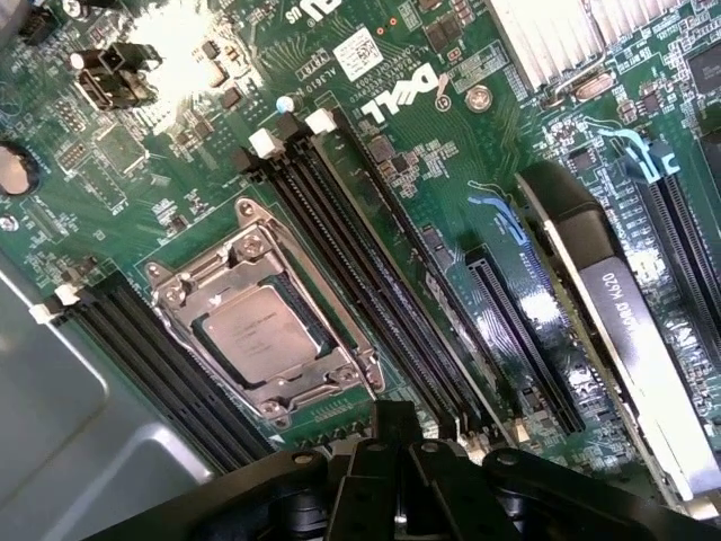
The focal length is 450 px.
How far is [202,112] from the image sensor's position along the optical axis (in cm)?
16.2

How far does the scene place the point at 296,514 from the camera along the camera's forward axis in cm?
9.5

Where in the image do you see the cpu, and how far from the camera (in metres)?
[265,331], 0.191 metres

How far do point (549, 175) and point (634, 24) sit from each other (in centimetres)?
5.9

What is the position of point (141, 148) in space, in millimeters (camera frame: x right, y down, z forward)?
(-86, -50, 173)

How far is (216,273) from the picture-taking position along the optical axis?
18.5cm

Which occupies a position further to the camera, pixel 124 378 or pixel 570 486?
pixel 124 378

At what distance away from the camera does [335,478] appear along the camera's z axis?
101 millimetres

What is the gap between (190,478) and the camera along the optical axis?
246 mm

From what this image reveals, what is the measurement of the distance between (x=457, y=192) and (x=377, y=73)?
4.9 cm

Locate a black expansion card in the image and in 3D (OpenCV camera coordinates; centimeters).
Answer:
(614, 327), at (5.5, 1.1, 9.4)

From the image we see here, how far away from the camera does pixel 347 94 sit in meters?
0.151

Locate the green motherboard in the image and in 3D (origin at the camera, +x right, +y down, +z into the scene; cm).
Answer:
(135, 157), at (-8.9, -4.7, 17.5)

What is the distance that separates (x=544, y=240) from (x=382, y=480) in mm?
71

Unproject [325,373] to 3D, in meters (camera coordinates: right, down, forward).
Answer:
(-0.016, 0.044, 0.198)

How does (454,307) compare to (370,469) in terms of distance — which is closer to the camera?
(370,469)

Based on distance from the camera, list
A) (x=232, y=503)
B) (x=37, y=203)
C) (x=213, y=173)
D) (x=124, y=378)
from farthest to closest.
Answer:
(x=124, y=378) > (x=37, y=203) > (x=213, y=173) > (x=232, y=503)

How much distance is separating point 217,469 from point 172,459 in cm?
2.5

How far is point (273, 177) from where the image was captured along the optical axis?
0.531ft

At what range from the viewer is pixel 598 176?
0.149 metres
